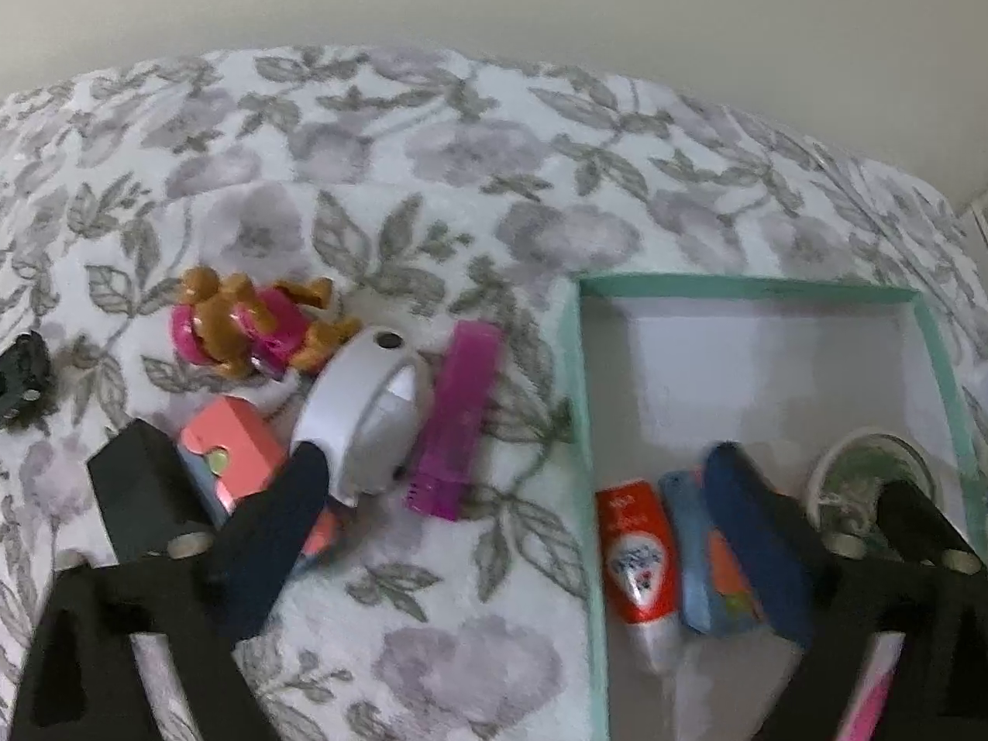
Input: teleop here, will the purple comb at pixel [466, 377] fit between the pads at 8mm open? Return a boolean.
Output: False
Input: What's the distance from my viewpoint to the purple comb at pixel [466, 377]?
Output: 0.186m
